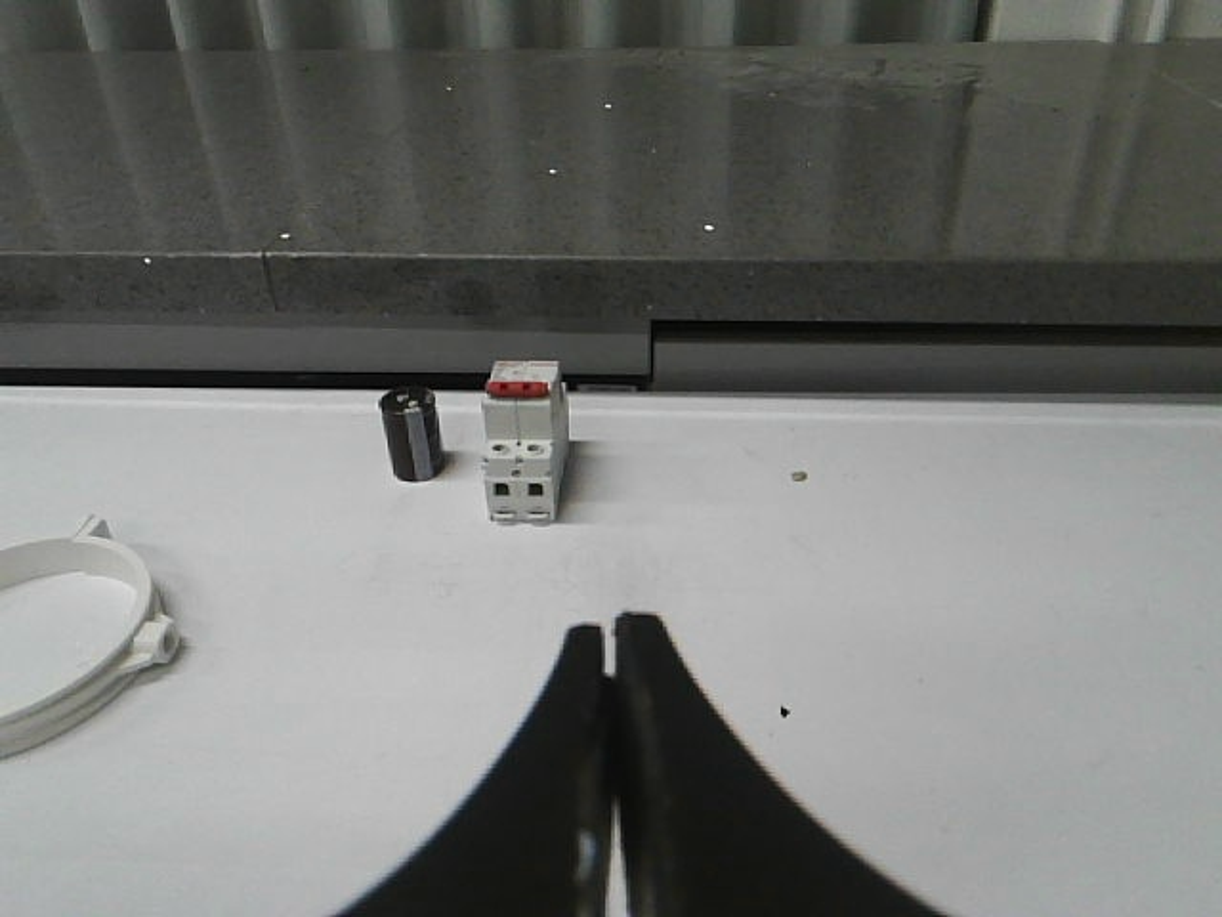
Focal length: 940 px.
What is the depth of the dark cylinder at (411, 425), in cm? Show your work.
True size ≈ 5.0 cm
Edge pixels: (405, 389), (420, 479)
Size in the image = sqrt((420 - 405)^2 + (479 - 389)^2) = 91 px
Distance = focal length * true size / size in the image = 940 * 5.0 / 91 = 51.6 cm
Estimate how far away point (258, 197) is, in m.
0.64
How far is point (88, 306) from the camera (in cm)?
58.7
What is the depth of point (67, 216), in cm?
61.5
